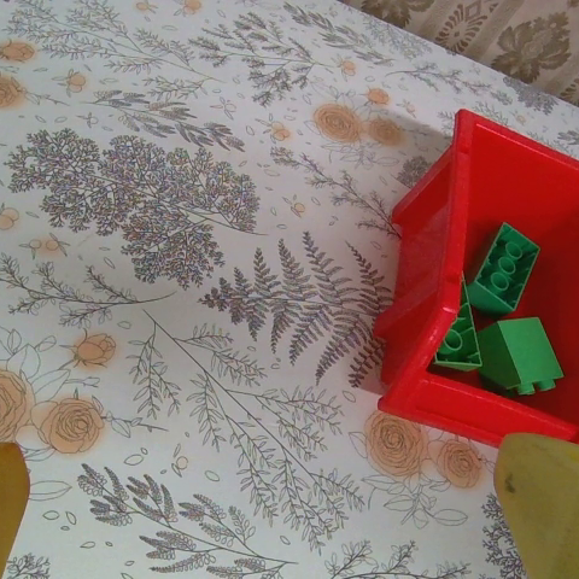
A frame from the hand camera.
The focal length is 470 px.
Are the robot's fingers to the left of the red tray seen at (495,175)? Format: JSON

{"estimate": true}

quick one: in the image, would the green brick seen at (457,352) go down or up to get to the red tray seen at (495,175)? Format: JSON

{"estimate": "up"}

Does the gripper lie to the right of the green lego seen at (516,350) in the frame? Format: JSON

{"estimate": false}

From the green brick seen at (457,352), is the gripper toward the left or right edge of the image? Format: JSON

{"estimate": "left"}

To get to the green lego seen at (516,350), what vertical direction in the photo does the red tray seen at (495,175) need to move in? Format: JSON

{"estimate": "down"}

